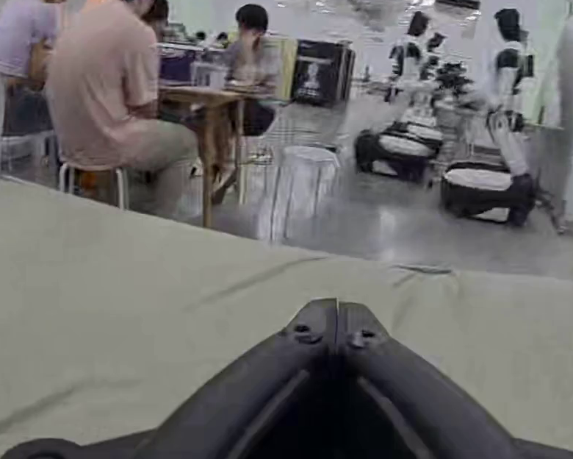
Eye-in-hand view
the surface at (x=560, y=316)/the surface at (x=557, y=23) farther from lens: the surface at (x=557, y=23)
depth reading for the surface at (x=189, y=57): 1.95 m
proximity winner the surface at (x=4, y=36) vs the surface at (x=132, y=253): the surface at (x=132, y=253)
depth reading for the surface at (x=151, y=79): 1.51 m
the surface at (x=184, y=287) distance from lens: 0.84 m
